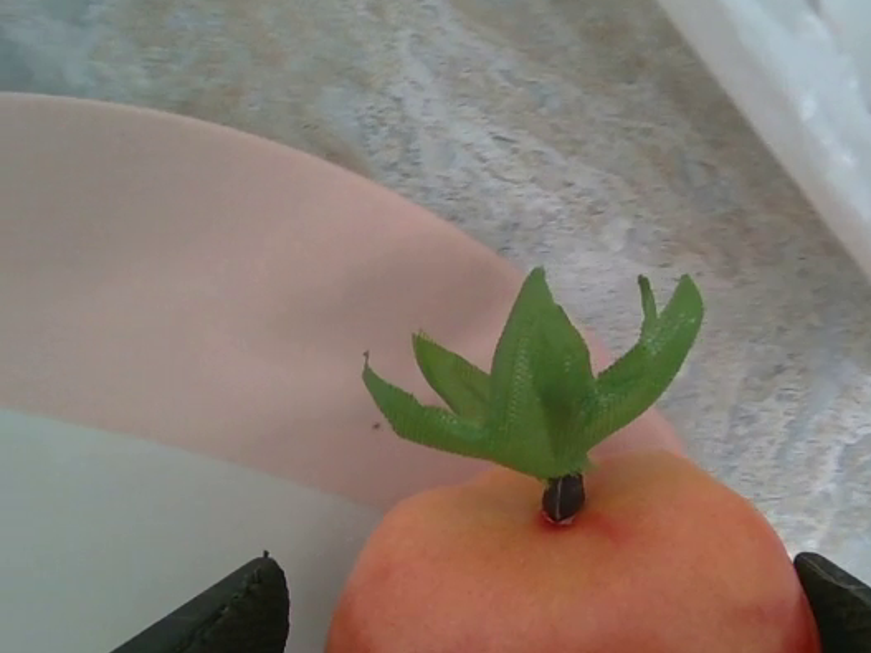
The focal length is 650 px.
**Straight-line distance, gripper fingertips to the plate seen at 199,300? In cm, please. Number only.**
7.0

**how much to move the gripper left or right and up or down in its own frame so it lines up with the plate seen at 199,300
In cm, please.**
5.4 to the left, 3.6 up

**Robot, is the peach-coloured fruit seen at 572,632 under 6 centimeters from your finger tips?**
Yes.

